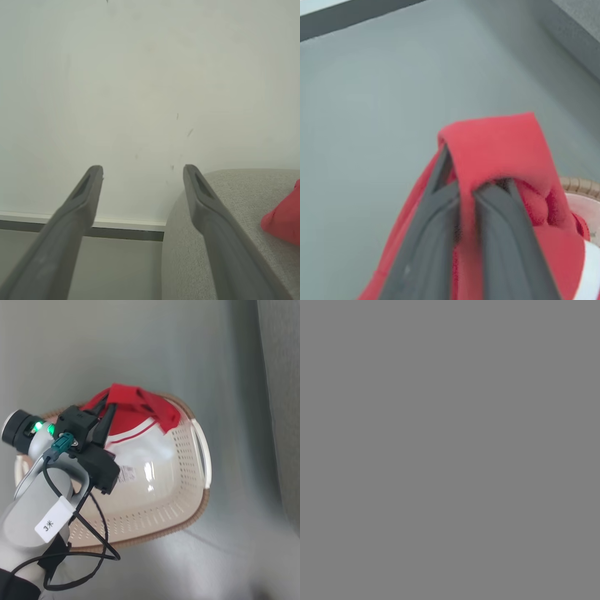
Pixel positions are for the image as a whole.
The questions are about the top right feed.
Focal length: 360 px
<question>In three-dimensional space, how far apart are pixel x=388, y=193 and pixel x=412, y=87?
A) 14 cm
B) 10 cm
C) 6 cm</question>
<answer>A</answer>
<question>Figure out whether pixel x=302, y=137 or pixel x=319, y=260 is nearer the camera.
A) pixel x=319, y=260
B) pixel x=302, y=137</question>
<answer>A</answer>
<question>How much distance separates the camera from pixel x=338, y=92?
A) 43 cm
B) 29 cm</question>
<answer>A</answer>
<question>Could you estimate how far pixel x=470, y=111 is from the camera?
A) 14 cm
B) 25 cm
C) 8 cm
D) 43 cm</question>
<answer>D</answer>
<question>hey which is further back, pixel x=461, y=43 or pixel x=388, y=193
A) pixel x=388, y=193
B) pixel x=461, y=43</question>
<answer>B</answer>
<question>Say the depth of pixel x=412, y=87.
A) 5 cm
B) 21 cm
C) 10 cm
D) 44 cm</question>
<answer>D</answer>
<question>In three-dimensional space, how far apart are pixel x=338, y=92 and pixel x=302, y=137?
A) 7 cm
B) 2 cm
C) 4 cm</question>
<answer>A</answer>
